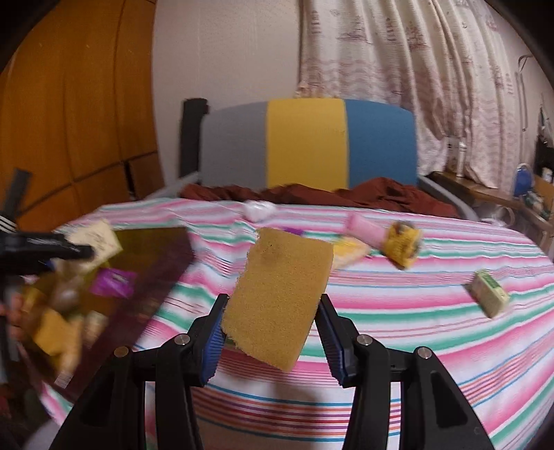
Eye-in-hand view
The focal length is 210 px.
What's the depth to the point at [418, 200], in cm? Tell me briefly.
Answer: The point at [418, 200] has a depth from the camera of 59.0 cm.
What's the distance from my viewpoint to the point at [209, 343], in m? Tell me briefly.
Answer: The distance between the lens and the point at [209, 343] is 0.077 m.
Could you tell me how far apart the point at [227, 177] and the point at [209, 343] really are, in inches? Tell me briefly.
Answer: Straight-line distance, the point at [227, 177] to the point at [209, 343]: 41.1 in.
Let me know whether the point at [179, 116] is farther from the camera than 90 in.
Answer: no
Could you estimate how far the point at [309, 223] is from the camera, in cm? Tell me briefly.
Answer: The point at [309, 223] appears at a camera distance of 39.9 cm.
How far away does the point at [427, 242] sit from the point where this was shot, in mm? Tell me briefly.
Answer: From the lens, the point at [427, 242] is about 321 mm away.
